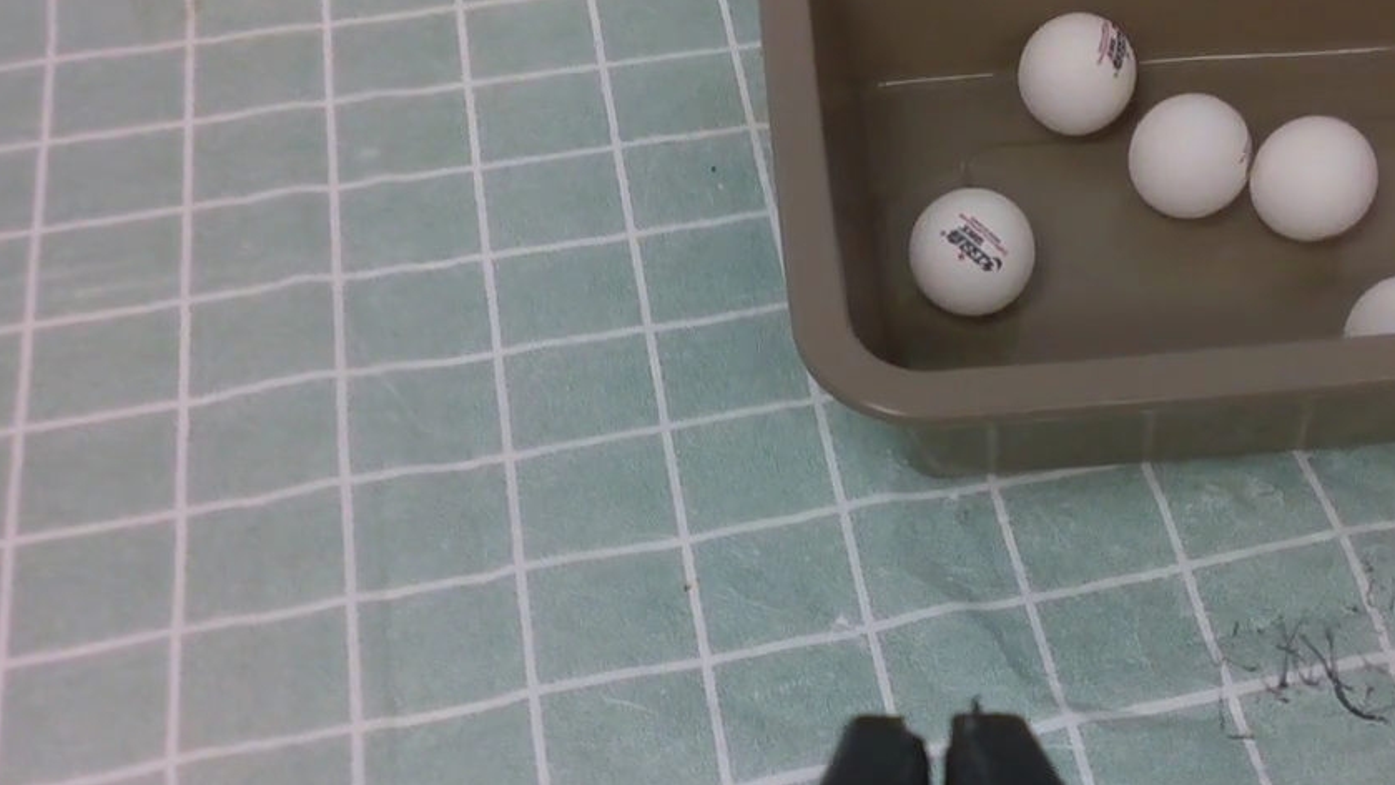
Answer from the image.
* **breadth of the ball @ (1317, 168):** 4.0 cm
